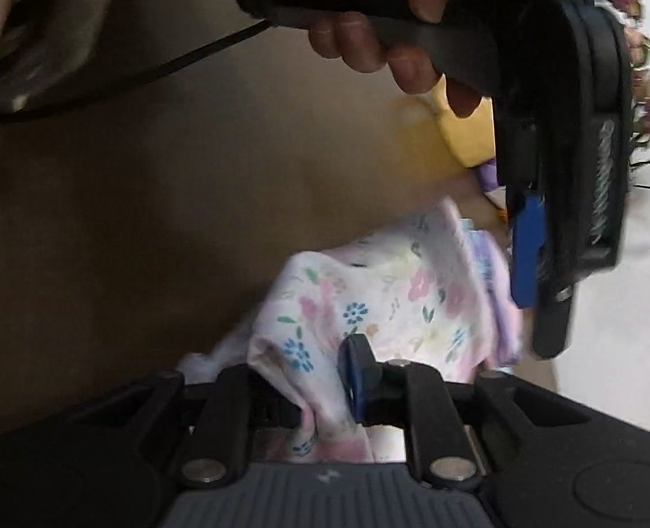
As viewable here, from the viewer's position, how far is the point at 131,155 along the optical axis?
17.4cm

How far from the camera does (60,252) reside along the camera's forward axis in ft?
0.451

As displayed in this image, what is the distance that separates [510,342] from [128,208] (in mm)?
367

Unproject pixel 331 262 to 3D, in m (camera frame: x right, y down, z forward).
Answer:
(0.002, 0.000, 0.149)

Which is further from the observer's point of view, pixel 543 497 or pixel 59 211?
pixel 59 211

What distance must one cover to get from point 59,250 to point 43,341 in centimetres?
3.5

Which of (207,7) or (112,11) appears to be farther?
(207,7)

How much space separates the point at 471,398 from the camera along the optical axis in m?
0.086

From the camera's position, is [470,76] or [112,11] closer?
[470,76]

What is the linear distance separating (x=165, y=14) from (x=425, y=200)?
294mm

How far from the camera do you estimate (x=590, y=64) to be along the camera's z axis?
9.0 cm

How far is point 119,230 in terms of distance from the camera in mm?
160

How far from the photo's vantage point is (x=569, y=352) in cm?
67.4

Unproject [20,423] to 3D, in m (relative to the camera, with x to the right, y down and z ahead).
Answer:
(-0.100, 0.054, 0.107)

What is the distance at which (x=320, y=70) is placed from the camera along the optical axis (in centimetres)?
33.8

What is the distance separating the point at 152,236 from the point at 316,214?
11.8 cm

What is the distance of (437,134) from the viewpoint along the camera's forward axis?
20.86 inches

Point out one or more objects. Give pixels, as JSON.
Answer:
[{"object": "floral white-and-pink garment", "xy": [388, 302]}]
